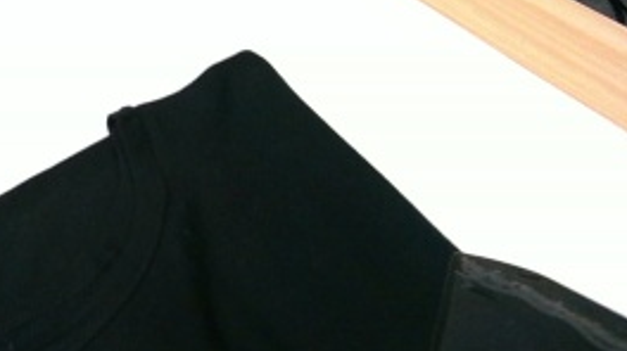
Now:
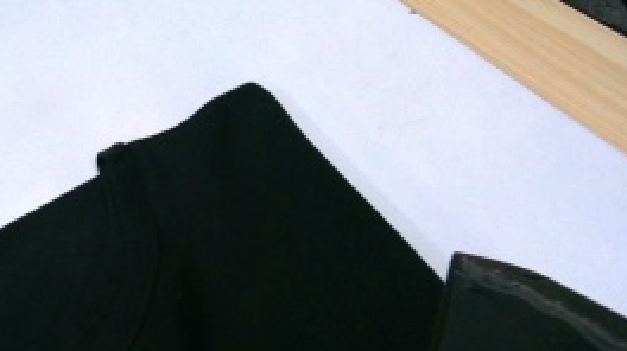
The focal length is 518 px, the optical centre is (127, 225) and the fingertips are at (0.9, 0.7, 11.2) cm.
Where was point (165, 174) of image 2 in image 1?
[170, 133]
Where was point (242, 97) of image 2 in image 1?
[239, 64]
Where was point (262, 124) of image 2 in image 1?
[258, 87]
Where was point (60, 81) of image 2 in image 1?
[72, 53]
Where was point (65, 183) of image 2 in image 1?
[78, 143]
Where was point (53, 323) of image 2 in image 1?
[71, 262]
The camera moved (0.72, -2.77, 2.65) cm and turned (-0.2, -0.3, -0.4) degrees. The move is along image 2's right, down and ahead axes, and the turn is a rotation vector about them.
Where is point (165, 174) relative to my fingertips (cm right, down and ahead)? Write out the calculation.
In image 1: (170, 133)
Lens distortion: small
Corrected for the turn = (170, 133) rotated by (0.2, 0.3, 0.4) degrees = (173, 131)
Parallax in y = 131 − 174 = -43 px
Pixels from centre = 131 − 225 = -94 px
Depth = (focal length × move down − pixels from centre × move ahead) ÷ parallax = (518 × (-2.77) − (-94) × 2.65) ÷ (-43) = (-1434.86 − (-249.1)) ÷ (-43) = -1185.76 ÷ (-43) = 27.6 cm
Right of the camera = (x − centre x) × depth ÷ focal length = (165 − 127) × 27.6 ÷ 518 = 2.0 cm
Down from the camera = (y − centre y) × depth ÷ focal length = (174 − 225) × 27.6 ÷ 518 = -2.7 cm
Offset = (right, down, depth) − fingertips = (2.0, -2.7, 27.6) − (0.9, 0.7, 11.2) = (1.1, -3.4, 16.4) cm
Between the fingers? no
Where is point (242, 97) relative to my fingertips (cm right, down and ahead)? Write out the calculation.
In image 1: (239, 64)
Lens distortion: small
Corrected for the turn = (239, 64) rotated by (0.2, 0.3, 0.4) degrees = (243, 63)
Parallax in y = 63 − 97 = -34 px
Pixels from centre = 63 − 225 = -162 px
Depth = (focal length × move down − pixels from centre × move ahead) ÷ parallax = (518 × (-2.77) − (-162) × 2.65) ÷ (-34) = (-1434.86 − (-429.3)) ÷ (-34) = -1005.56 ÷ (-34) = 29.6 cm
Right of the camera = (x − centre x) × depth ÷ focal length = (242 − 127) × 29.6 ÷ 518 = 6.6 cm
Down from the camera = (y − centre y) × depth ÷ focal length = (97 − 225) × 29.6 ÷ 518 = -7.3 cm
Offset = (right, down, depth) − fingertips = (6.6, -7.3, 29.6) − (0.9, 0.7, 11.2) = (5.7, -8.0, 18.4) cm
Between the fingers? no
